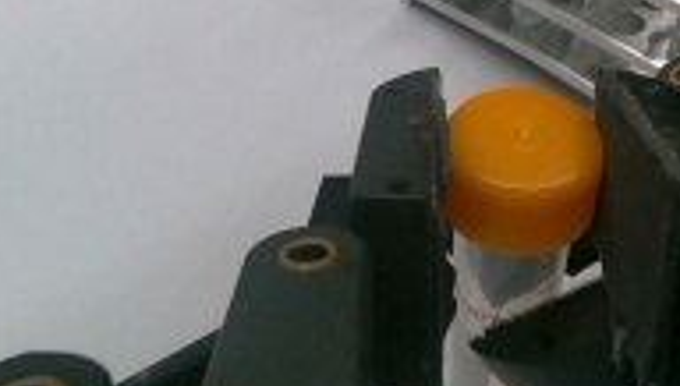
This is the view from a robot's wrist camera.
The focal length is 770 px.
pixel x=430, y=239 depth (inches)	3.1
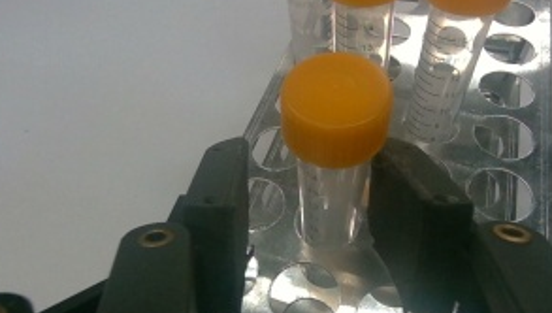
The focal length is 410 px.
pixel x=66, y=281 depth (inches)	7.7
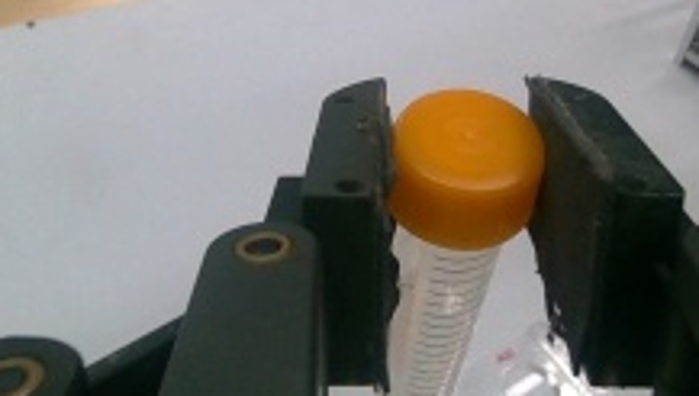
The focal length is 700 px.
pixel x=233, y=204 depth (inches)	13.0
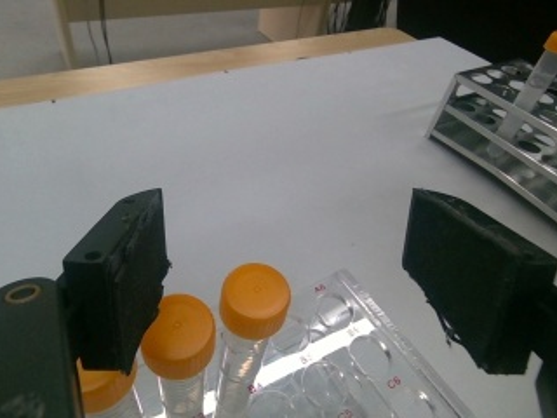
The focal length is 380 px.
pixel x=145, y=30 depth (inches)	82.0
